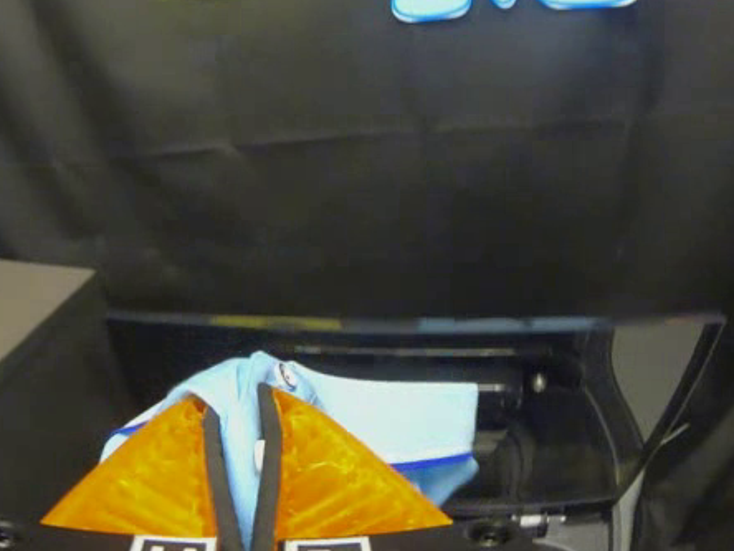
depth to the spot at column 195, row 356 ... 29.7 centimetres
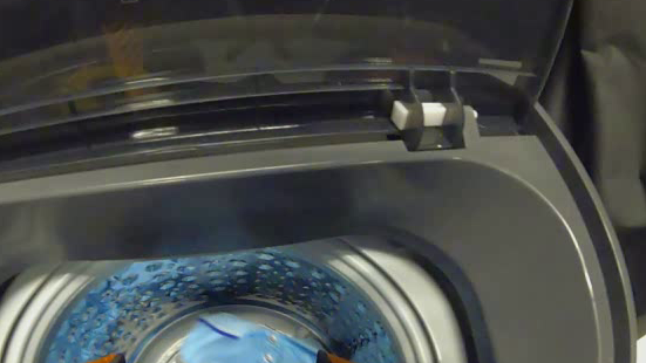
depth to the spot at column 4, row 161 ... 14.7 centimetres
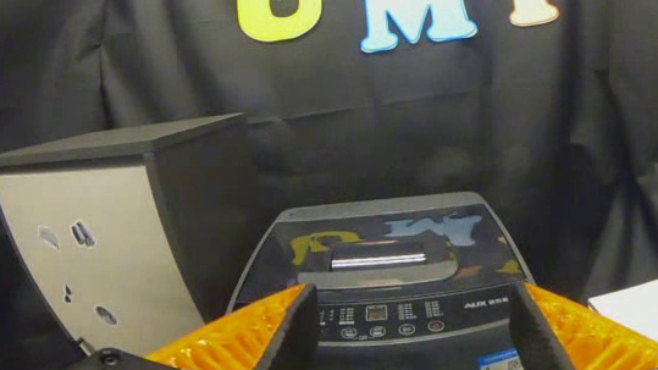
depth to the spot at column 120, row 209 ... 46.4 centimetres
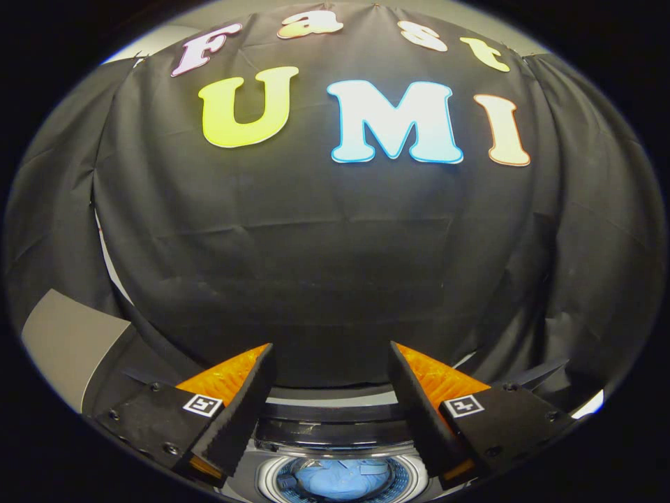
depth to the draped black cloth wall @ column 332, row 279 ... 67.2 centimetres
